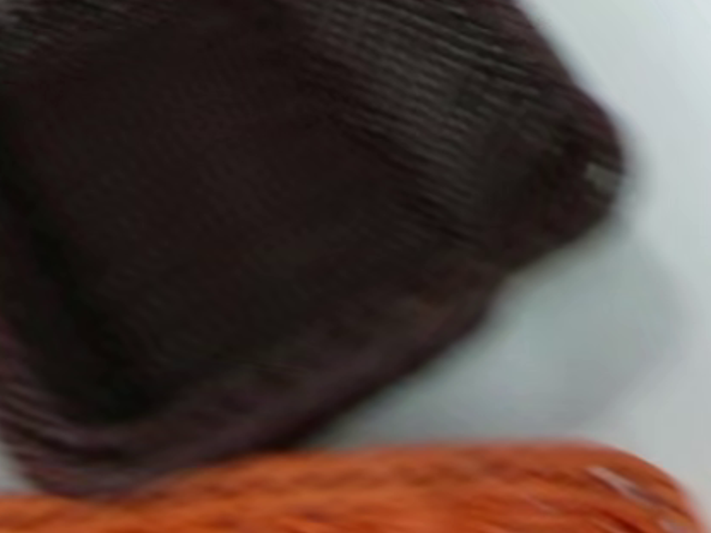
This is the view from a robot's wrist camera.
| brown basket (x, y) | (230, 137) |
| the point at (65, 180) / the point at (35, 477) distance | 0.176 m. |
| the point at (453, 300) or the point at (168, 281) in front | The point at (453, 300). |
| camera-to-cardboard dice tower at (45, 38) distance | Not in this picture. |
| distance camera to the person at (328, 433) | Can't see any person. |
